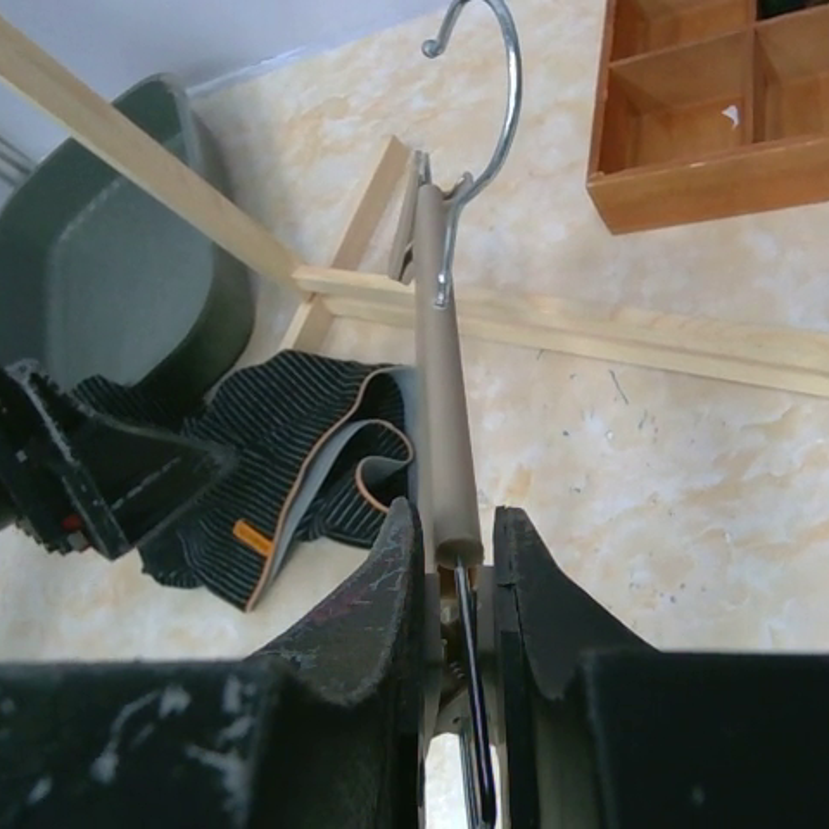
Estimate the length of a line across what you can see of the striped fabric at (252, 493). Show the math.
Actual span ≈ 14.0 cm
Edge pixels: (236, 371), (265, 584)
Apparent span = √((265 - 236)² + (584 - 371)²) = 215 px
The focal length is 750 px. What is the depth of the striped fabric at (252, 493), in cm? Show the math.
Depth = focal length × actual span / apparent span = 750 × 14.0 / 215 = 48.8 cm
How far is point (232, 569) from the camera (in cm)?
46.1
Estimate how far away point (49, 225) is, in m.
0.749
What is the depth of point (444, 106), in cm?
57.5
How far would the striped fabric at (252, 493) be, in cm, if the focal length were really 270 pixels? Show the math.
Depth = focal length × actual span / apparent span = 270 × 14.0 / 215 = 17.6 cm
